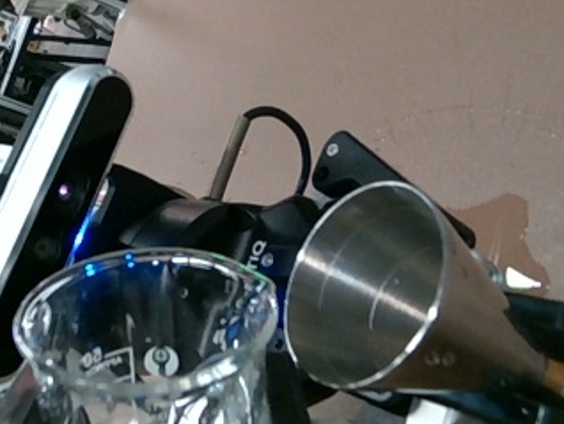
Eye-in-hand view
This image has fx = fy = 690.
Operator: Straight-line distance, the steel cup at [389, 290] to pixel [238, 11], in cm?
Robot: 71.9 centimetres
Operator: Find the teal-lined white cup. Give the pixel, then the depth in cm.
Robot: no teal-lined white cup in this image
